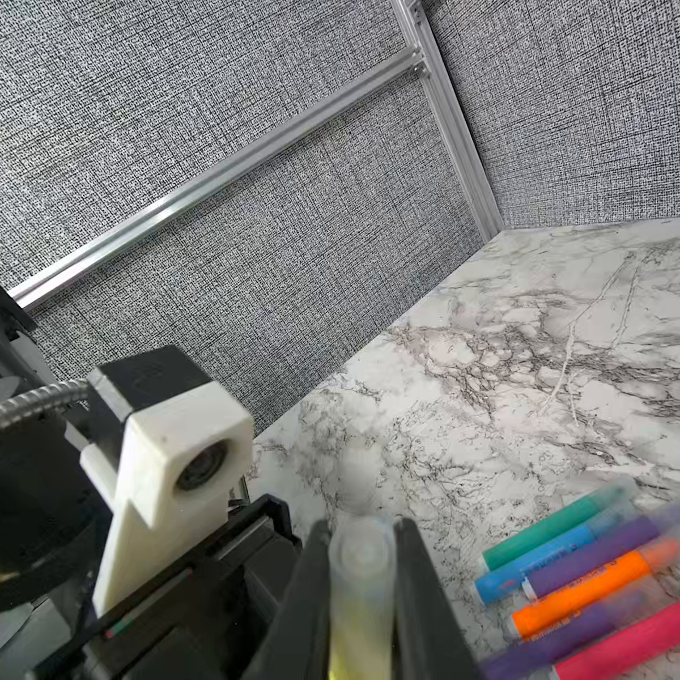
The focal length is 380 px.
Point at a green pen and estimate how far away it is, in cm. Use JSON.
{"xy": [618, 489], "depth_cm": 29.1}
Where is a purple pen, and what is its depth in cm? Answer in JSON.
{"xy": [622, 539], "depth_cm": 26.4}
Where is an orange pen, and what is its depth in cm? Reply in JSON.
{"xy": [679, 542], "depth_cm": 24.9}
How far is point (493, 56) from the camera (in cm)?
70.6
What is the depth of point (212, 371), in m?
0.708
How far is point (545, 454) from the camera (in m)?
0.356
